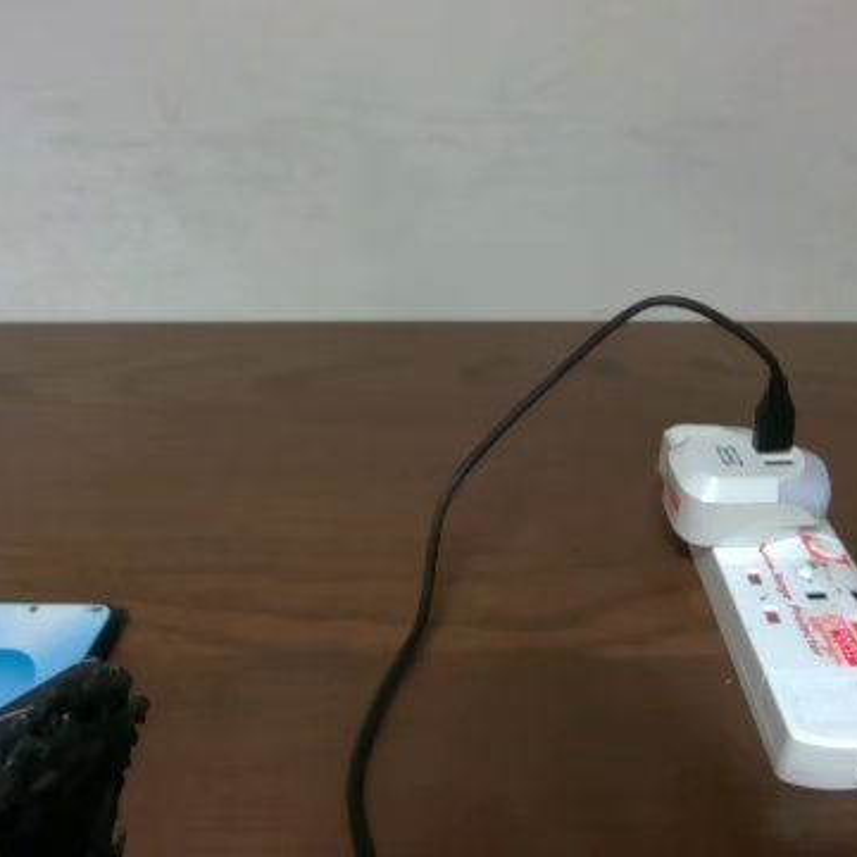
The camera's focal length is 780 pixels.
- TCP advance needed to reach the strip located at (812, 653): 15.5 cm
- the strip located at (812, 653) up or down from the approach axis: down
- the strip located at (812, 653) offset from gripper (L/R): 12.2 cm right
